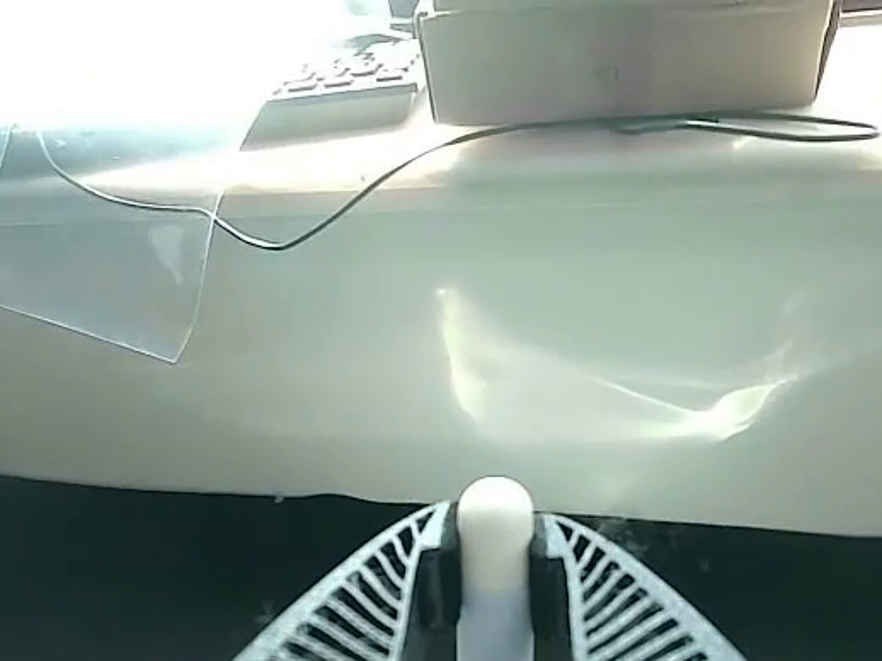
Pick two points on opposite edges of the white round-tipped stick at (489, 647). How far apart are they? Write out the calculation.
True span ≈ 1.4 cm
Opposite edges: (457, 647), (532, 647)
Span in pixels = 532 − 457 = 75 px
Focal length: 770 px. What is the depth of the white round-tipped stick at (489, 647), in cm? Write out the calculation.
Distance from the camera = focal length × true span ÷ span in pixels = 770 × 1.4 ÷ 75 = 14.4 cm
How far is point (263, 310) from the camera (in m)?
0.46
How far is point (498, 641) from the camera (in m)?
0.14
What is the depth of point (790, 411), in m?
0.43
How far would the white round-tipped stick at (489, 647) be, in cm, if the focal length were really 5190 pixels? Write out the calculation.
Distance from the camera = focal length × true span ÷ span in pixels = 5190 × 1.4 ÷ 75 = 96.9 cm
